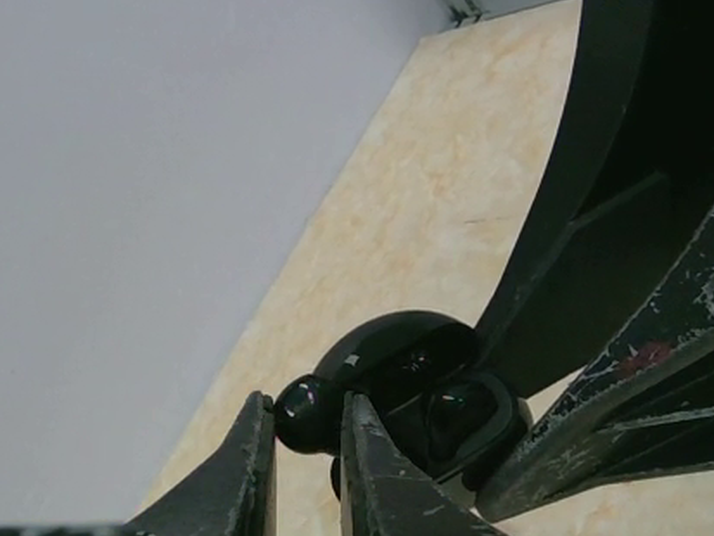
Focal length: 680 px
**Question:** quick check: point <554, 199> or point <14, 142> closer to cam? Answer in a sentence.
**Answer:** Point <554, 199> is nearer the lens.

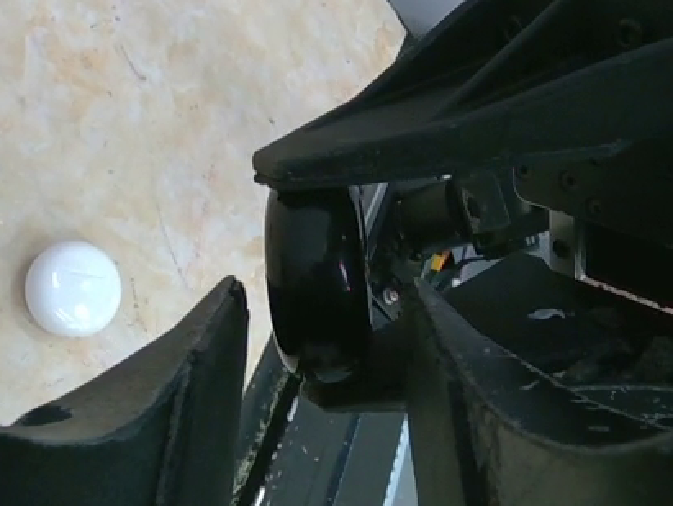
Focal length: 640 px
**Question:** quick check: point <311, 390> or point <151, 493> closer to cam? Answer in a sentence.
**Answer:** Point <151, 493> is nearer the lens.

